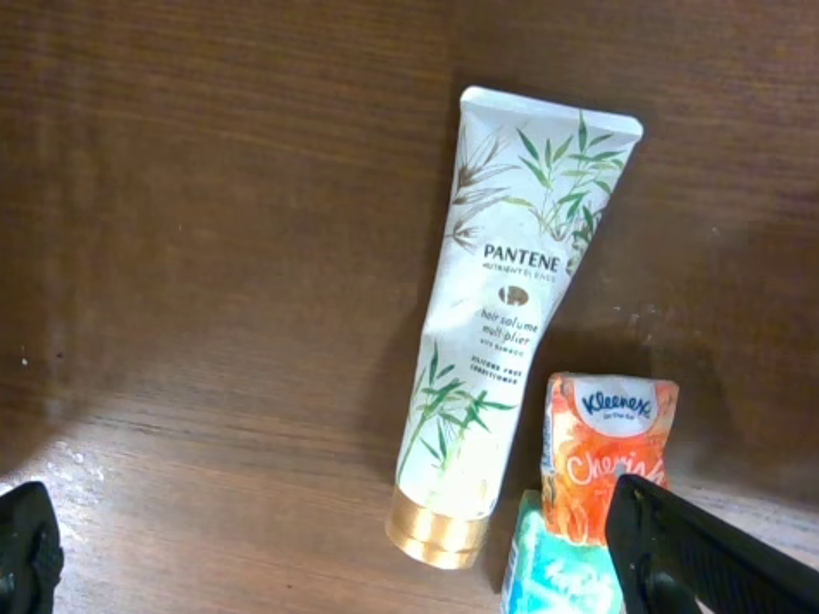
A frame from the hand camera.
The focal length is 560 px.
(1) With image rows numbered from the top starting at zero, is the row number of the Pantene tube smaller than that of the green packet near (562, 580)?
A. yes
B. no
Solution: A.
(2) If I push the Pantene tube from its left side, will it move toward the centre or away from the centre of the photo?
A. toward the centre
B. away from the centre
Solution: B.
